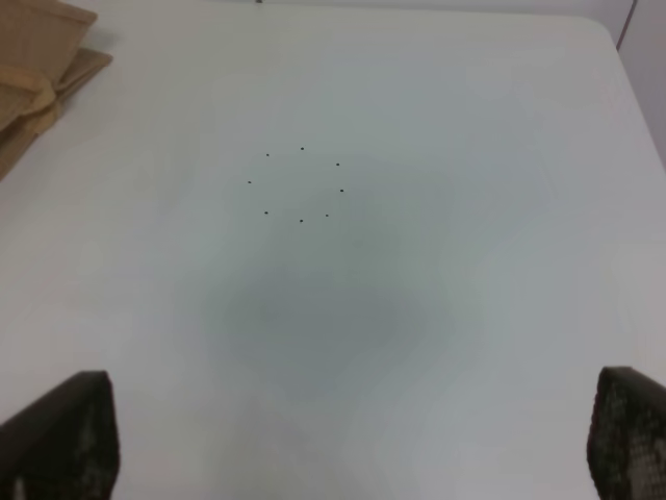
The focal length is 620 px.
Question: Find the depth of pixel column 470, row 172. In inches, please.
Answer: 21.0 inches

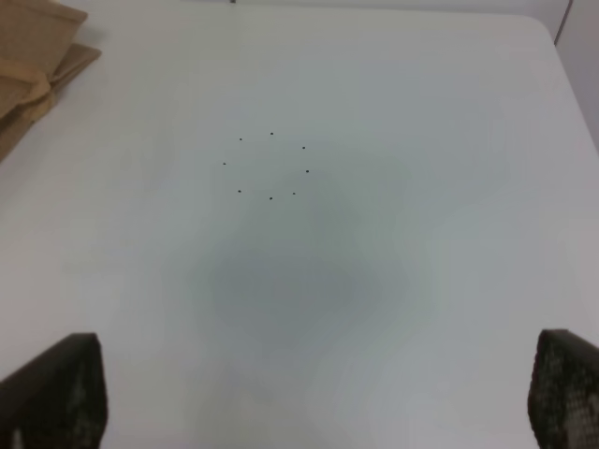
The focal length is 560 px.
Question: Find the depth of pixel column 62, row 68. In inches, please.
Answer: 23.8 inches

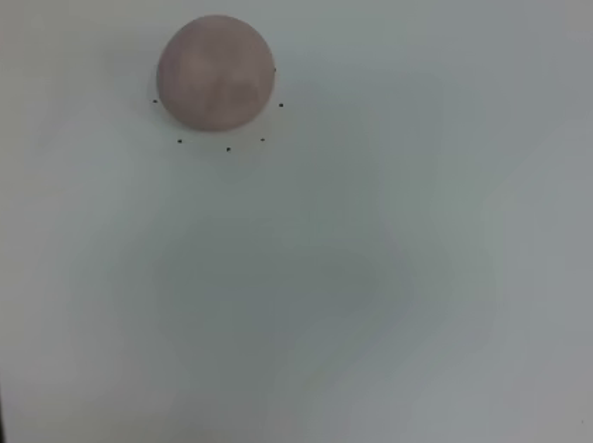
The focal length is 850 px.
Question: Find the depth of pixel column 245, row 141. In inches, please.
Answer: 19.6 inches

